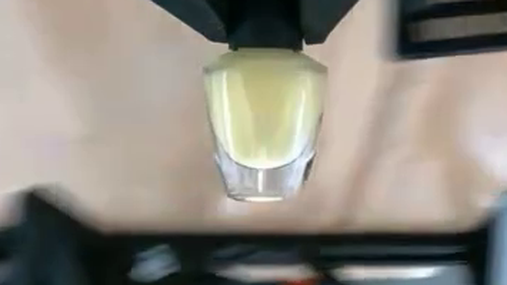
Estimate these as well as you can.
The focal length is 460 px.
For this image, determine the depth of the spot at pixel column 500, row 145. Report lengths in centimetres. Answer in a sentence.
Looking through the camera, the spot at pixel column 500, row 145 is about 40.6 cm away.
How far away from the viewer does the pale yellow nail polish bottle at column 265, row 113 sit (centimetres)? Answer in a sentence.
Looking through the camera, the pale yellow nail polish bottle at column 265, row 113 is about 9.5 cm away.
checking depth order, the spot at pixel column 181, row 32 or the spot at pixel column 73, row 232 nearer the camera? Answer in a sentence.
Of the spot at pixel column 73, row 232 and the spot at pixel column 181, row 32, the one nearer the lens is the spot at pixel column 73, row 232.
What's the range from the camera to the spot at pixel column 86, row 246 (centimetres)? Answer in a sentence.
In camera coordinates, the spot at pixel column 86, row 246 has a depth of 27.3 cm.
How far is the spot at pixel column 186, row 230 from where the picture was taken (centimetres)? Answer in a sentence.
The spot at pixel column 186, row 230 lies at roughly 58.6 cm from the camera.
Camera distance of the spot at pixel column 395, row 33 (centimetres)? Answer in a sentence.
From the lens, the spot at pixel column 395, row 33 is about 23.1 cm away.
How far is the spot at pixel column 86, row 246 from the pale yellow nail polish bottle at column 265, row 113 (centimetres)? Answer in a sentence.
From the spot at pixel column 86, row 246 to the pale yellow nail polish bottle at column 265, row 113 it is 21.0 cm.
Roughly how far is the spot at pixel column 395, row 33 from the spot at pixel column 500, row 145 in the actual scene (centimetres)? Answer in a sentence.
Measured in 3D, the distance from the spot at pixel column 395, row 33 to the spot at pixel column 500, row 145 is 24.3 cm.
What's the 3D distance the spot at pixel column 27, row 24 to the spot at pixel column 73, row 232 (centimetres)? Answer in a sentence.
distance from the spot at pixel column 27, row 24 to the spot at pixel column 73, row 232 is roughly 13.9 cm
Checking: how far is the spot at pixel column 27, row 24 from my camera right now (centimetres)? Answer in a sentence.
The depth of the spot at pixel column 27, row 24 is 30.8 cm.
